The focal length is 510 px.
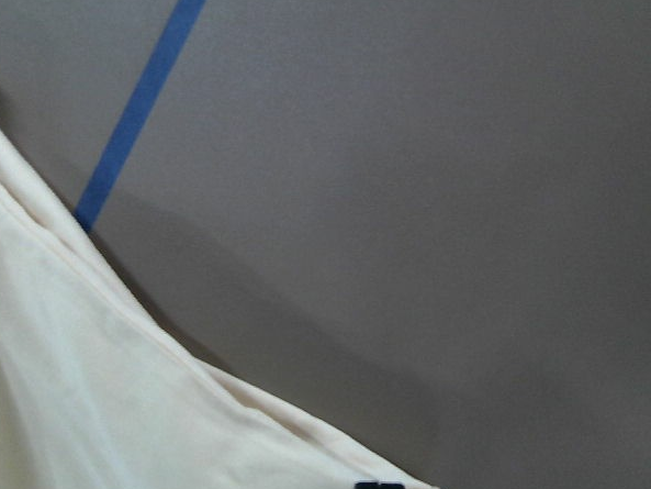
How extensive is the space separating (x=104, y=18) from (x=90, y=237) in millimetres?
86

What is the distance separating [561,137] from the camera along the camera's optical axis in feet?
0.55

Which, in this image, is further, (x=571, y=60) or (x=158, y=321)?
(x=158, y=321)

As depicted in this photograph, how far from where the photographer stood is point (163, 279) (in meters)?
0.20

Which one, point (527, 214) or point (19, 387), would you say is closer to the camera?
point (527, 214)

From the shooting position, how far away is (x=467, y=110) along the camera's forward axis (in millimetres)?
172

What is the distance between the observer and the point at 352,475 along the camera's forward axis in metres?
0.17

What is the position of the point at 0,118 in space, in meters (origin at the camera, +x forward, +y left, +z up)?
(0.209, 0.133, 0.052)

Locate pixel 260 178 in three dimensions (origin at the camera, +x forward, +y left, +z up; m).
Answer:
(0.188, 0.024, 0.024)

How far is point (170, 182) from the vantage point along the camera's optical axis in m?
0.20

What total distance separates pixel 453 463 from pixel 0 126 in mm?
219

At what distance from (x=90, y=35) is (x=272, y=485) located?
0.18m

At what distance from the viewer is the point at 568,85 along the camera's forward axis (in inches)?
6.53

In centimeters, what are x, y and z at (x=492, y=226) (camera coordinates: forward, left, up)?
(17.2, -5.7, 0.6)

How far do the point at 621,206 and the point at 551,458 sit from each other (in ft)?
0.29

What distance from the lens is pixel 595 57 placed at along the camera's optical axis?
0.16m

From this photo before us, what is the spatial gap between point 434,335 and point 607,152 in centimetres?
8.4

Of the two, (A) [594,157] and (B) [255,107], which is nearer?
(A) [594,157]

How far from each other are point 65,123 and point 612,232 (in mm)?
206

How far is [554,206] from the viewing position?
168mm

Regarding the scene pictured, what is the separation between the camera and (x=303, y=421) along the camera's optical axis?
181 mm
